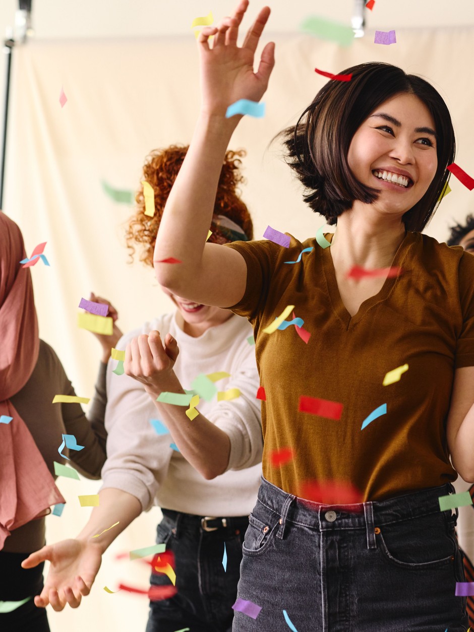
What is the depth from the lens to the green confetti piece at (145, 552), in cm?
174.7
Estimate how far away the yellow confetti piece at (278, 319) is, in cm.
109.0
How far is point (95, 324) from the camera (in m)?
2.029
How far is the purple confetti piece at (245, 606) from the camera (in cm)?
106.9
